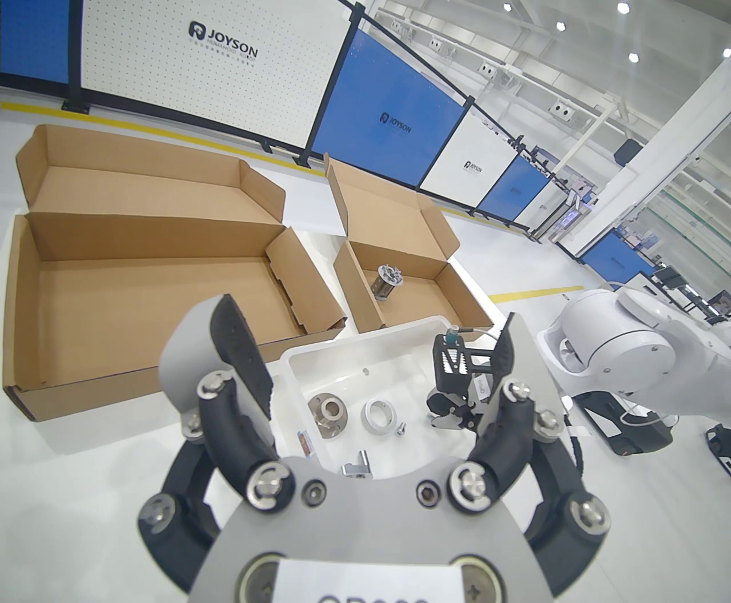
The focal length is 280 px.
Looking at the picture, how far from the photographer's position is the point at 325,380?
0.40m

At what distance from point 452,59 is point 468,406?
6.13 m

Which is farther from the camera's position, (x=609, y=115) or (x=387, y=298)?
(x=609, y=115)

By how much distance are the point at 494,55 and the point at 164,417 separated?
6.32 m

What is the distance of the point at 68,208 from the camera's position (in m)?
0.31

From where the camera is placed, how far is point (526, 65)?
4075 millimetres

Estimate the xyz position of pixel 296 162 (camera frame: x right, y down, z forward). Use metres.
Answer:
(-0.479, -0.988, 1.897)

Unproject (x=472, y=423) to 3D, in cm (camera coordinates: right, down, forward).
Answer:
(14.0, 15.7, 35.0)

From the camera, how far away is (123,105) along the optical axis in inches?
49.29

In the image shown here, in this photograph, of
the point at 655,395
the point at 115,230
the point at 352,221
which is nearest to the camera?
the point at 655,395

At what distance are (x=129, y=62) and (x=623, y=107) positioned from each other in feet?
17.66

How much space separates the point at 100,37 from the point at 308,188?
117.7 centimetres

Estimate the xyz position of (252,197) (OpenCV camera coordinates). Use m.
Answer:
(-0.222, -0.210, 0.535)

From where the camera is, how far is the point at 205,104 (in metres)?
1.41

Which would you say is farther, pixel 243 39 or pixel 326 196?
pixel 326 196

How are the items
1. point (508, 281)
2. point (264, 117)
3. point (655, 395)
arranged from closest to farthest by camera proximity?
1. point (655, 395)
2. point (264, 117)
3. point (508, 281)

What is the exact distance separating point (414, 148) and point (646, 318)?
217.8cm

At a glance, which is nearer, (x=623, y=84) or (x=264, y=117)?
(x=264, y=117)

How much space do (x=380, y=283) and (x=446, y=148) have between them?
212.1 centimetres

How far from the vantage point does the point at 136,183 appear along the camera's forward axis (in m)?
0.43

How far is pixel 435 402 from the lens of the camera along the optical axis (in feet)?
1.29

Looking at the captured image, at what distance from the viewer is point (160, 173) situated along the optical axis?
18.69 inches

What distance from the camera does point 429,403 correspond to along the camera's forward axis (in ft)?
1.32
